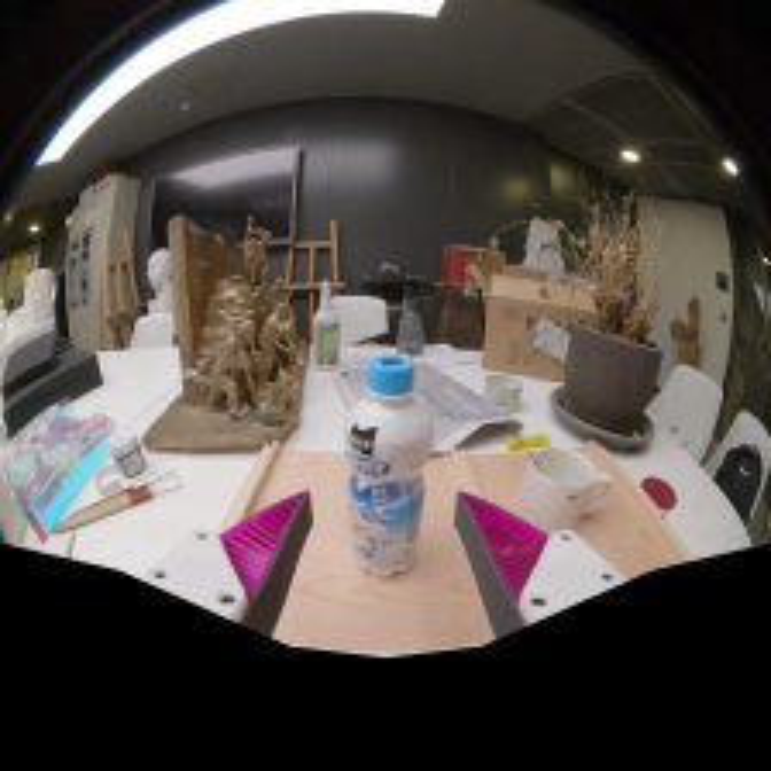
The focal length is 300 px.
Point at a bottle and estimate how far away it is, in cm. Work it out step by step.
Position in the image: (387, 469)
Opposite edges: (352, 466), (421, 466)
Size in the image = 421 - 352 = 69 px
True size ~ 4.7 cm
Depth = focal length * true size / size in the image = 300 * 4.7 / 69 = 20.4 cm
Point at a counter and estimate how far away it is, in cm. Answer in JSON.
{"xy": [232, 473], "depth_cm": 37.8}
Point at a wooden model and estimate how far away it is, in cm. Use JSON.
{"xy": [235, 356], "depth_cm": 43.8}
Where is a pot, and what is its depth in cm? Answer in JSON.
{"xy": [610, 376], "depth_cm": 42.1}
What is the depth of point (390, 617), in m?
0.203
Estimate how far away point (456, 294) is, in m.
1.866
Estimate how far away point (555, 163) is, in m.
2.184
